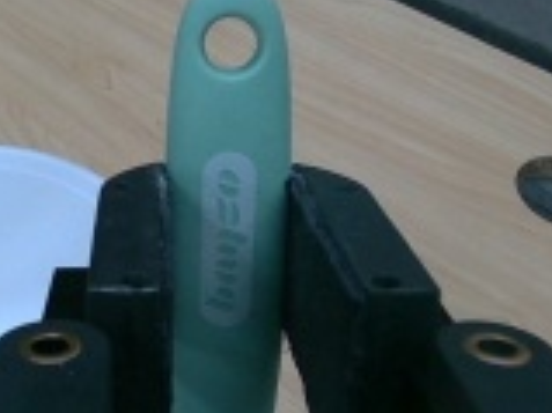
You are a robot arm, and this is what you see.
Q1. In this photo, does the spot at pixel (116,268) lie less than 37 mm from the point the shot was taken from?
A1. No.

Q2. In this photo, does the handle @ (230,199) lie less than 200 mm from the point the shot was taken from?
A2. Yes.

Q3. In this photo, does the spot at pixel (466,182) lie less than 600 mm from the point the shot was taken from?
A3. Yes.

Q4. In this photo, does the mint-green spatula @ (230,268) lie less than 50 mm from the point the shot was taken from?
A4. No.

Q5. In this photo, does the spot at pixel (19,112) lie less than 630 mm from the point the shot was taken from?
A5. Yes.

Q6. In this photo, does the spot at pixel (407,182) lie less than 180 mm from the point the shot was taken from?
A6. No.

